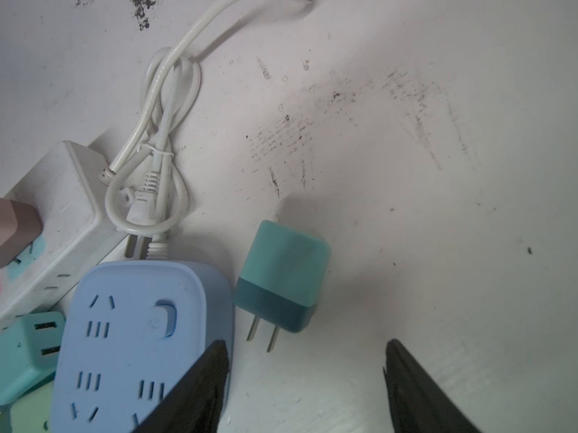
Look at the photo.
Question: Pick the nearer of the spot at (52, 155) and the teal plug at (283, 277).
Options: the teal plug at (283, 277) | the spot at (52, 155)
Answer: the teal plug at (283, 277)

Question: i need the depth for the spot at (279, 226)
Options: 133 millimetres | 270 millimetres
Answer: 133 millimetres

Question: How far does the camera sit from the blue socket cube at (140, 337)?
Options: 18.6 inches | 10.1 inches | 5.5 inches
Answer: 5.5 inches

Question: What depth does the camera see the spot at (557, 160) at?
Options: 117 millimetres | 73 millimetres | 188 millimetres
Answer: 117 millimetres

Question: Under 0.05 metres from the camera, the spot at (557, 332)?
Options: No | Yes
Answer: No

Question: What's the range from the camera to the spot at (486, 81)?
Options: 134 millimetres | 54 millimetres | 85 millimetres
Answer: 134 millimetres

